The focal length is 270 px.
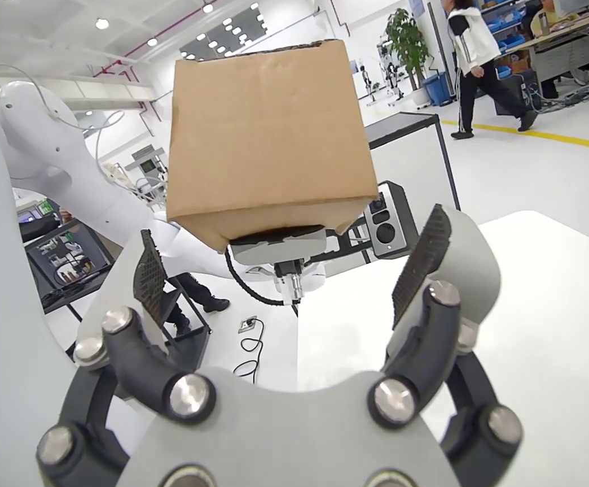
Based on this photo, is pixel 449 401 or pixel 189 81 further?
pixel 449 401

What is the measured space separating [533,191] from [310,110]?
7.471 ft

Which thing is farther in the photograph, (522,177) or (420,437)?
(522,177)

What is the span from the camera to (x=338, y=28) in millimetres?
5642

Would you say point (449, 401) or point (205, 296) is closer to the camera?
point (449, 401)

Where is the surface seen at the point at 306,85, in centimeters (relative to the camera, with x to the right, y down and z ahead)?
(0.4, -6.4, 10.5)

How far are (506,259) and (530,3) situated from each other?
204.41 inches

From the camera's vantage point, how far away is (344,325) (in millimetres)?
578

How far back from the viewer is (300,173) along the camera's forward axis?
0.098 metres

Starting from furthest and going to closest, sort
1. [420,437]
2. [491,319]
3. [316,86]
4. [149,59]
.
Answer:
[149,59]
[491,319]
[316,86]
[420,437]

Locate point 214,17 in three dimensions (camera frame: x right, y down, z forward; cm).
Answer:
(-177.0, -485.5, 533.6)

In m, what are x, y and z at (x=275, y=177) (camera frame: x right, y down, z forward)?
(-0.008, -0.024, 0.099)

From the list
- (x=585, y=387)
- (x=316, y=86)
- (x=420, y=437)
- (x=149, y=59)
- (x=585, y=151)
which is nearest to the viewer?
(x=420, y=437)

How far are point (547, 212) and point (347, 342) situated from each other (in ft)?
5.641

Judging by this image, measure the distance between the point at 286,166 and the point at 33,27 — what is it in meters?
5.969

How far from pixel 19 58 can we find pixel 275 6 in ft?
16.057

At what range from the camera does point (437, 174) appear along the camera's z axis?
89.5 centimetres

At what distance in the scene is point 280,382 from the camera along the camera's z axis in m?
1.429

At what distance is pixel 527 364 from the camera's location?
364 millimetres

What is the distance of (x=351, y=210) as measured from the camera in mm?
110

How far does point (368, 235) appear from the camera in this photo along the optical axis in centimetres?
25.8

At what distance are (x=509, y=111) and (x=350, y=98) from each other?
3.897 meters

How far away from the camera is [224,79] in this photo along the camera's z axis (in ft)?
0.350
